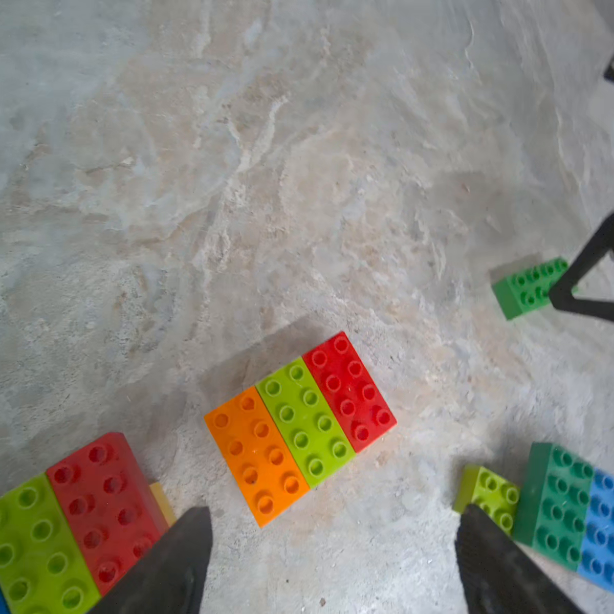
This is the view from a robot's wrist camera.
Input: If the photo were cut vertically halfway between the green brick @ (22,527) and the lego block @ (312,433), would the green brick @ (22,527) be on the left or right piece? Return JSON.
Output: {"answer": "left"}
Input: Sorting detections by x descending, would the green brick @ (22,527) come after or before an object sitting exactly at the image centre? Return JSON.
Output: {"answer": "after"}
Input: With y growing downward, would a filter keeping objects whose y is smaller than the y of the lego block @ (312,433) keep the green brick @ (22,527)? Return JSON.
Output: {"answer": "no"}
